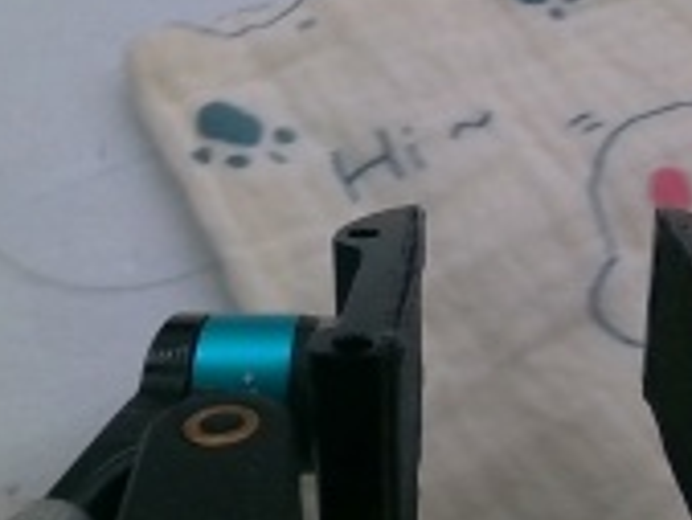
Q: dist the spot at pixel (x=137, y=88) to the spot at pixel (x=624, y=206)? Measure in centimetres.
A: 8.4 centimeters
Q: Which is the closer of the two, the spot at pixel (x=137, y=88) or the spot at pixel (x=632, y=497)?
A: The spot at pixel (x=632, y=497)
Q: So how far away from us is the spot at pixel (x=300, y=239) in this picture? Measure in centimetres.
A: 13.9 centimeters
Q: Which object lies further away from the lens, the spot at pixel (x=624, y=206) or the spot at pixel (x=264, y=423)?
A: The spot at pixel (x=624, y=206)
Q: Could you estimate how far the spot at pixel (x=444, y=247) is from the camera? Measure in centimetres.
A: 13.9 centimeters
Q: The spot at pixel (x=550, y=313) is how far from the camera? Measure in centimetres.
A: 13.3 centimeters
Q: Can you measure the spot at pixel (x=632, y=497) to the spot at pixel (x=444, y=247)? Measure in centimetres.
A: 4.7 centimeters
